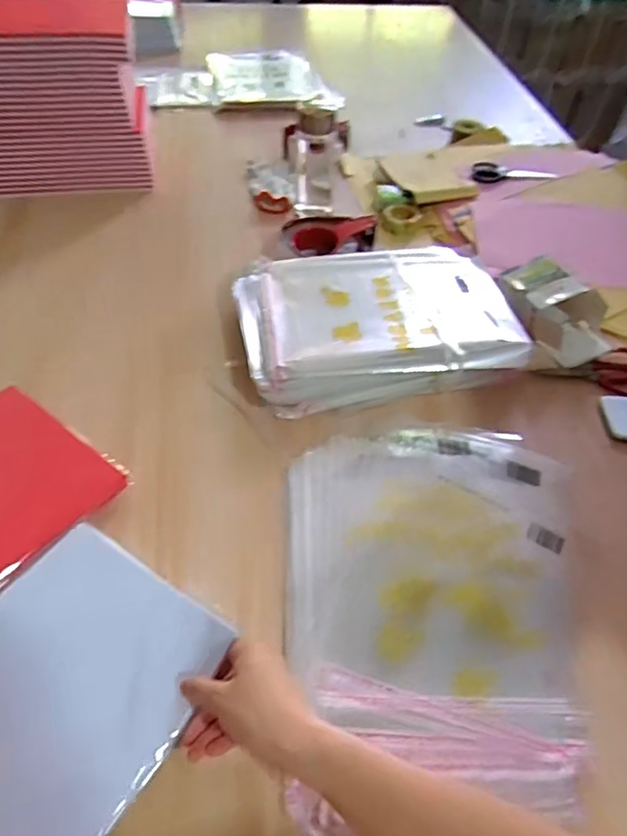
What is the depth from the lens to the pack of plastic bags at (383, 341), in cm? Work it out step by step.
Opposite edges: (242, 345), (504, 296)
Actual span parallel to the image plane: about 38.3 cm
Apparent span = sqrt((504 - 242)^2 + (345 - 296)^2) = 267 px
Focal length: about 570 px
Depth = focal length * actual span / apparent span = 570 * 38.3 / 267 = 81.8 cm
